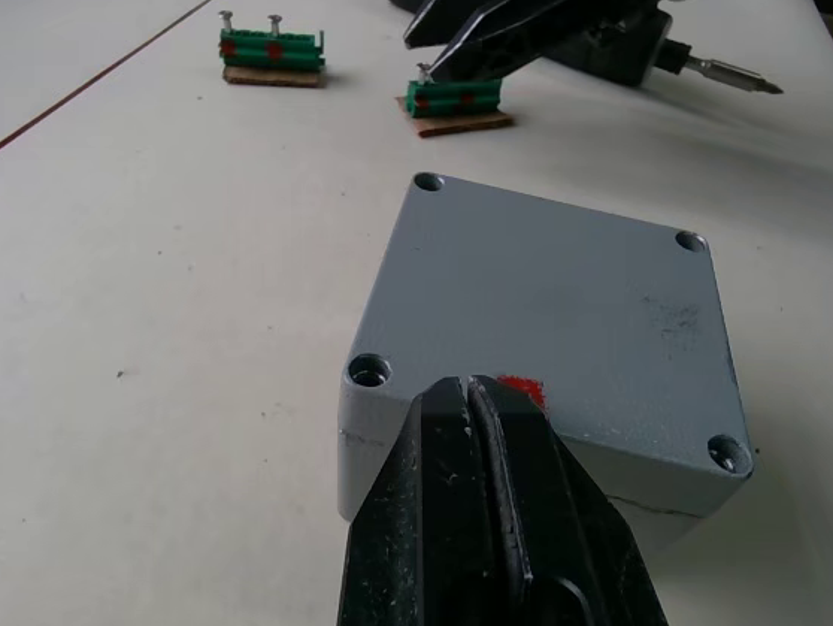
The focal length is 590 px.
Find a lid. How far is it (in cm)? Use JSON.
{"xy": [560, 299], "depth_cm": 12.4}
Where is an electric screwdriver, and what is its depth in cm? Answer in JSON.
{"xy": [633, 56], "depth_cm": 30.6}
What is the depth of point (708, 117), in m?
0.307
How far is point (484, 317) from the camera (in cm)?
11.8
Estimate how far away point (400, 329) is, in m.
0.114
